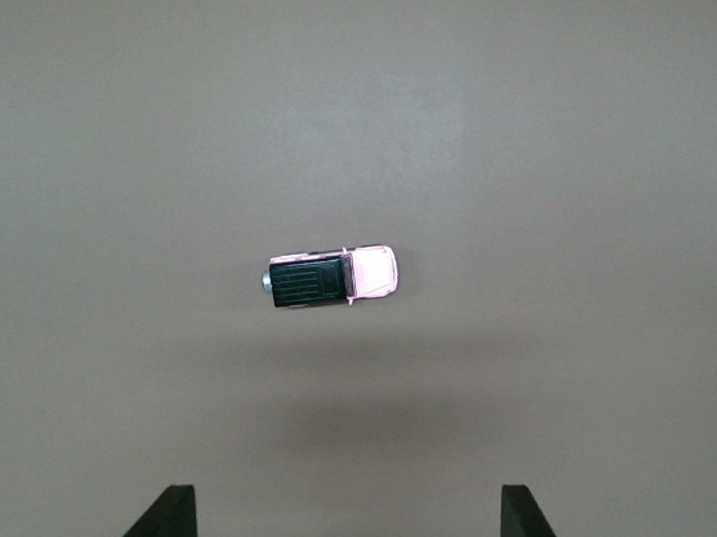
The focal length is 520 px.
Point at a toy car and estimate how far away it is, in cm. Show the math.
Pixel: (349, 275)
Endpoints: (263, 285), (396, 270)
Size in the image = √((396 − 263)² + (285 − 270)²) = 134 px
Actual size ≈ 13.1 cm
Depth = focal length × actual size ÷ size in the image = 520 × 13.1 ÷ 134 = 50.8 cm
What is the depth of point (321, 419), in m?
0.561
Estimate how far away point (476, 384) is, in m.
0.555
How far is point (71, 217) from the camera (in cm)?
52.4
